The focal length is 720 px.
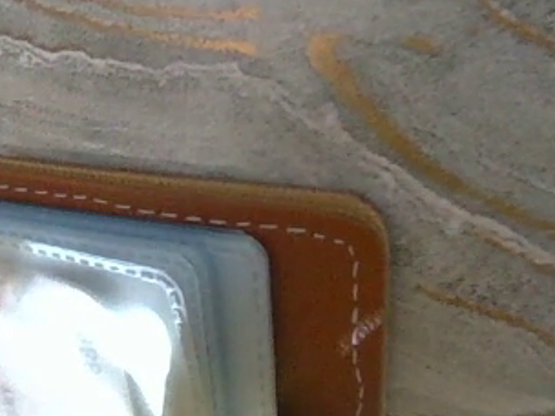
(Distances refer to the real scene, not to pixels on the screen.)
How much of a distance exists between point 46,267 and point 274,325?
0.097ft

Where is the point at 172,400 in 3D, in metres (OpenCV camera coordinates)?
(-0.013, 0.024, 0.088)

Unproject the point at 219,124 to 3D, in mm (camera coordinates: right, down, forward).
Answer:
(-6, -9, 78)

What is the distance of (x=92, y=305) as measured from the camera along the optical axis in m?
0.087

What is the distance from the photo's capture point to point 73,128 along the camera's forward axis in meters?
0.085

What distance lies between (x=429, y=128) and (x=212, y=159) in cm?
2.4

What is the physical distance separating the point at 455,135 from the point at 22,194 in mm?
55

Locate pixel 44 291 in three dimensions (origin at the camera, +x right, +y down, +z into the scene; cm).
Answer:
(-3.0, 1.1, 8.9)

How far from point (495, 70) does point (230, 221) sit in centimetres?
3.3

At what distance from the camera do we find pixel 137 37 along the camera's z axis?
0.251ft

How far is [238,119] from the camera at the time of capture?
0.077 m

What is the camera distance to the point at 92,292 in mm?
87

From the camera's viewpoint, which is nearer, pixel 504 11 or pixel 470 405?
pixel 504 11

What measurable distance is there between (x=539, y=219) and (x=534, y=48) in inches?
0.68

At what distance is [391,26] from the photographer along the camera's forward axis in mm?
67

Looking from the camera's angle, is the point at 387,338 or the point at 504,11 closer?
the point at 504,11

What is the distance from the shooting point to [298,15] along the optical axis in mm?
70

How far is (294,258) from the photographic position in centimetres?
8.0

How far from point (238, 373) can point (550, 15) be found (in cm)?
5.2

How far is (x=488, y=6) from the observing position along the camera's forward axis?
0.209 ft
